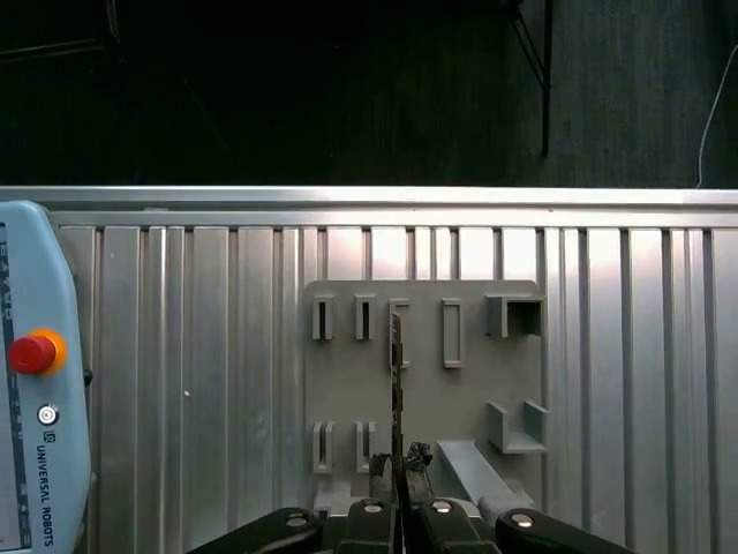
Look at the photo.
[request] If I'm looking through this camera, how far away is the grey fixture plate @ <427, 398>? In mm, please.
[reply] 401 mm
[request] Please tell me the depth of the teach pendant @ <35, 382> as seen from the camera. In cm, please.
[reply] 35.9 cm
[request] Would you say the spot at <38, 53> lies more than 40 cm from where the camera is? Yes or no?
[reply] yes
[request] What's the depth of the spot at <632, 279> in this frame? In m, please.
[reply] 0.417 m
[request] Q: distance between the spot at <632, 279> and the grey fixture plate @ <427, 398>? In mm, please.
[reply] 218 mm
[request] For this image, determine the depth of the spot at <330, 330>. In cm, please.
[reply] 37.9 cm
